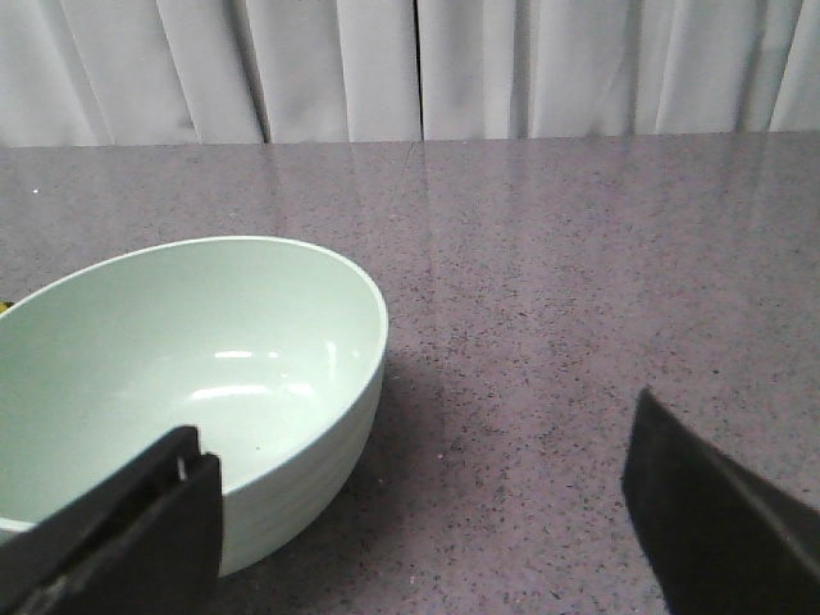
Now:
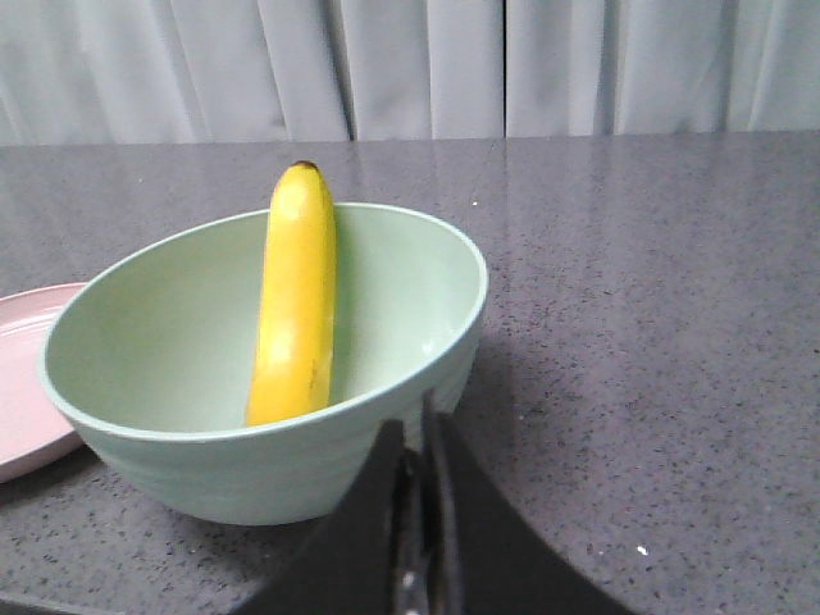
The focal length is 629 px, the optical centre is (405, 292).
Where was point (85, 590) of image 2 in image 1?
out of view
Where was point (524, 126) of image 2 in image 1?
[441, 128]
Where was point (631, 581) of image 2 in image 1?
out of view
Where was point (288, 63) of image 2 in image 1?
[194, 63]
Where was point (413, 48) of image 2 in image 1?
[325, 48]
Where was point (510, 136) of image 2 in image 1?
[428, 139]
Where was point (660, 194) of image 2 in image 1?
[572, 203]
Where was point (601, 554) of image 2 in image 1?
[517, 602]
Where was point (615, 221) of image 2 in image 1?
[530, 233]
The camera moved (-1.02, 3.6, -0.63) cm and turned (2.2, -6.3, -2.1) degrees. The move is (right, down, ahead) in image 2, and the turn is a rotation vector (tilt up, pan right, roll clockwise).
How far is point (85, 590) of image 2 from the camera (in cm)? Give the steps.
Same point in image 1: out of view, so can't triangulate
Depth ~ 27.7 cm
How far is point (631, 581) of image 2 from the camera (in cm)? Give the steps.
Same point in image 1: out of view, so can't triangulate
Depth ~ 25.5 cm
